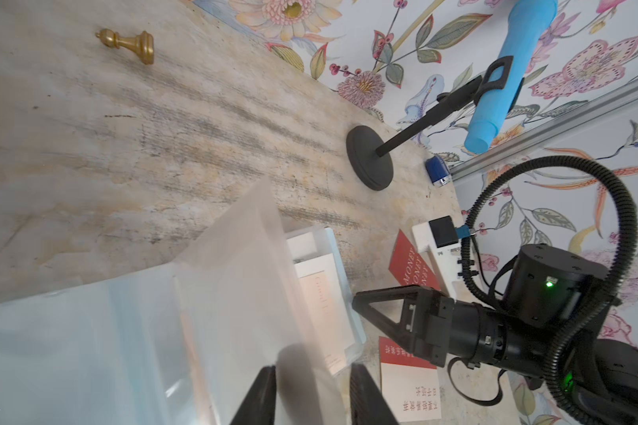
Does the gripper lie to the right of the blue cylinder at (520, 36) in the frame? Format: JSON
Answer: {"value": false}
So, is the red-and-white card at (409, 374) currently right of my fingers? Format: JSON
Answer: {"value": true}
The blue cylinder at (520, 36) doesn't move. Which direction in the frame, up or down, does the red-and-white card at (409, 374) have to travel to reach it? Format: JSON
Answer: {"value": "up"}
